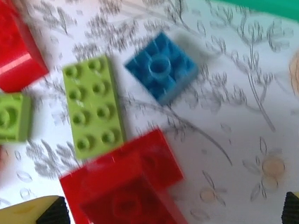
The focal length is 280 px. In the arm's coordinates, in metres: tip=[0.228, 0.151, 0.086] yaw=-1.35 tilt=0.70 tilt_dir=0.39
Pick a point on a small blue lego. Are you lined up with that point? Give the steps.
Small blue lego: pixel (162, 66)
Where the gripper would land if lowered straight down: (191, 192)
Error right in the image ≈ -0.014 m
Error up in the image ≈ 0.074 m
Image right, in the arm's axes = (cos(yaw), sin(yaw)) = (cos(-1.35), sin(-1.35)) = (0.219, -0.976)
Image up, in the arm's axes = (-sin(yaw), cos(yaw)) = (0.976, 0.219)
Move = error right × image right + error up × image up = -0.014 × (0.219, -0.976) + 0.074 × (0.976, 0.219) = (0.069, 0.030) m
Target = tip + move = (0.228, 0.151) + (0.069, 0.030) = (0.297, 0.181) m
Distance to move = √(0.069² + 0.030²) = 0.075 m
Lined up (within 0.02 m)? 0.075 ≥ 0.02, so no
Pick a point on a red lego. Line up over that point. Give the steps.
Red lego: pixel (131, 204)
Where the gripper would land if lowered straight down: (191, 192)
Error right in the image ≈ -0.023 m
Error up in the image ≈ -0.002 m
Image right, in the arm's axes = (cos(yaw), sin(yaw)) = (cos(-1.35), sin(-1.35)) = (0.219, -0.976)
Image up, in the arm's axes = (-sin(yaw), cos(yaw)) = (0.976, 0.219)
Move = error right × image right + error up × image up = -0.023 × (0.219, -0.976) + (-0.002) × (0.976, 0.219) = (-0.007, 0.022) m
Target = tip + move = (0.228, 0.151) + (-0.007, 0.022) = (0.221, 0.173) m
Distance to move = √((-0.007)² + 0.022²) = 0.023 m
Lined up to begin with (within 0.02 m)? 0.023 ≥ 0.02, so no
